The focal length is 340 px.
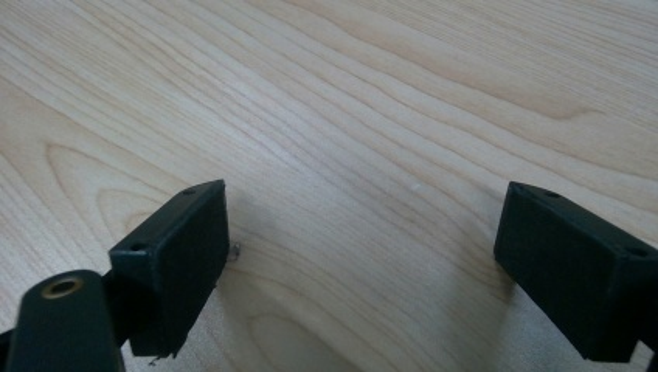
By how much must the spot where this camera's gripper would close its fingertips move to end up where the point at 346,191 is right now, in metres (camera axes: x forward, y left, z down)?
(-0.001, 0.003, -0.005)

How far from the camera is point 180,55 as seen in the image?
141 millimetres

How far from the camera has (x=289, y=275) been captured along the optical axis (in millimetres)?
99

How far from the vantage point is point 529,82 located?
13.2 centimetres

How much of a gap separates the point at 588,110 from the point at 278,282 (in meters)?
0.129

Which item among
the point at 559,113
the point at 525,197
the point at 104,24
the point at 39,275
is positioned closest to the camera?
the point at 525,197

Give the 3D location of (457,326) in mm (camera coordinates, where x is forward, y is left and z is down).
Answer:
(92, -35, 38)

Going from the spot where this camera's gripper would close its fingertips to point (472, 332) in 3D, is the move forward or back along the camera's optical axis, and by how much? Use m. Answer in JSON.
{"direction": "back", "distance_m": 0.022}

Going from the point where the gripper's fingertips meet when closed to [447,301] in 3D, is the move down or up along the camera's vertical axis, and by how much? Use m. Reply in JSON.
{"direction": "down", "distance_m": 0.026}

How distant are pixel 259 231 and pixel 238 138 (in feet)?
0.121

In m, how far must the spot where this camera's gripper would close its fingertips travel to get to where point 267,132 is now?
0.041

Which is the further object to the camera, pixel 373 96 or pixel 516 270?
pixel 373 96

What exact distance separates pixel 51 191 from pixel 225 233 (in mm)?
66

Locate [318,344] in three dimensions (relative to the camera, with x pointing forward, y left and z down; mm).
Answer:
(90, 3, 43)

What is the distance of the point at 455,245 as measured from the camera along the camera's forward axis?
102 mm

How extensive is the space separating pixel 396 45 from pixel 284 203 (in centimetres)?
8.5

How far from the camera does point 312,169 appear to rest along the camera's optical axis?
115mm

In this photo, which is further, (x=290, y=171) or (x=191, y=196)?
(x=290, y=171)

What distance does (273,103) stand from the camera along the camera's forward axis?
129mm

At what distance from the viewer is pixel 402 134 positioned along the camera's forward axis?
0.398 feet

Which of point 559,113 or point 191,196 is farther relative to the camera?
point 559,113

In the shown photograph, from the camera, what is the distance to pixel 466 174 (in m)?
0.113

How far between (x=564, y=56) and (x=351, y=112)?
94 mm

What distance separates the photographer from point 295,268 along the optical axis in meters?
0.099

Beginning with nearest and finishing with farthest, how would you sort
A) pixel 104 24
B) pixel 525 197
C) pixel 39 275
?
pixel 525 197, pixel 39 275, pixel 104 24

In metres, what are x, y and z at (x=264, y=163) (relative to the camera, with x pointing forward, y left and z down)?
(0.116, 0.022, -0.008)

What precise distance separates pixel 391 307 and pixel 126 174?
97 millimetres
